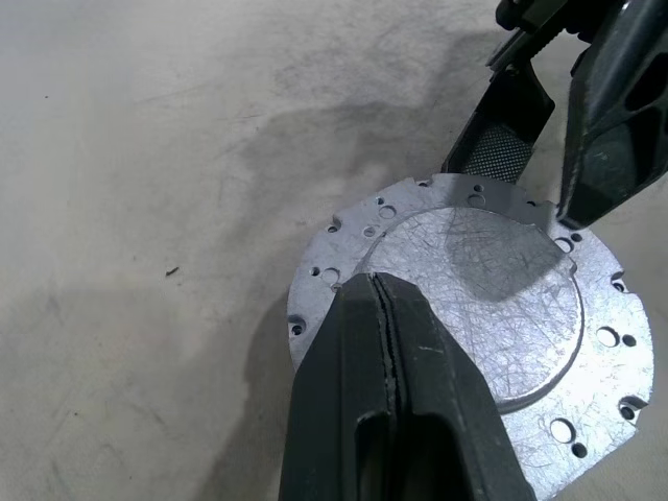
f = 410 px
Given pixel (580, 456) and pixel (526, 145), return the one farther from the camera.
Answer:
Pixel (526, 145).
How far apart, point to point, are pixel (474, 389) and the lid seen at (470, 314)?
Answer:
Approximately 44 millimeters.
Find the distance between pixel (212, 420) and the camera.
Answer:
Approximately 124 millimeters.
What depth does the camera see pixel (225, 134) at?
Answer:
Approximately 187 millimeters.
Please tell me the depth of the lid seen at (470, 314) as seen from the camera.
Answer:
Approximately 105 millimeters.
